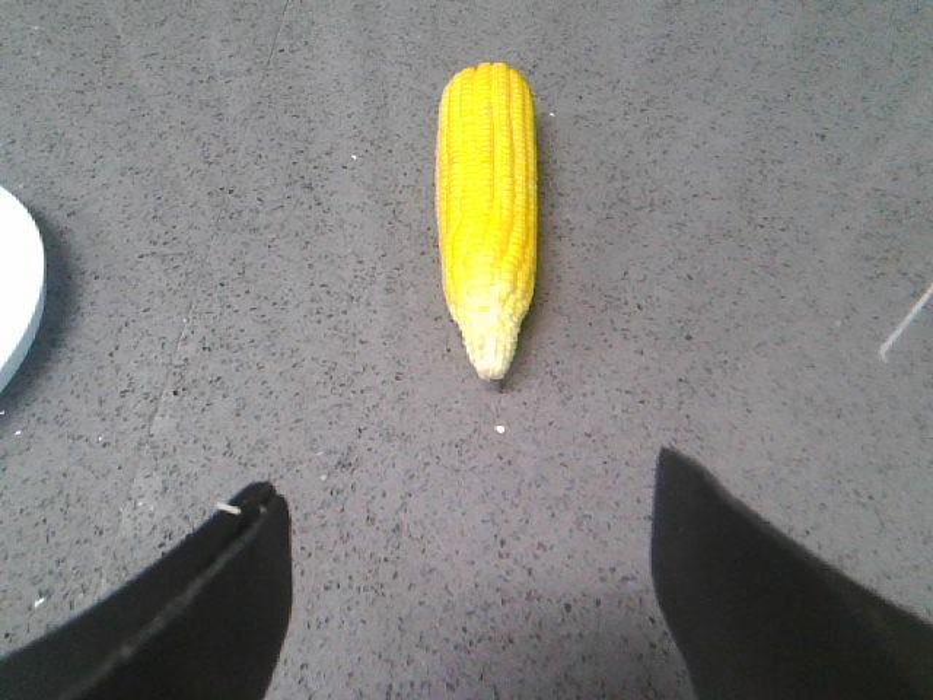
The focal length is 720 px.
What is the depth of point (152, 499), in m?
0.289
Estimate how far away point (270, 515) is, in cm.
10.4
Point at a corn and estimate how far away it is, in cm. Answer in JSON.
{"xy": [487, 153], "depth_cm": 34.2}
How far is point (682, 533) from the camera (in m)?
0.103
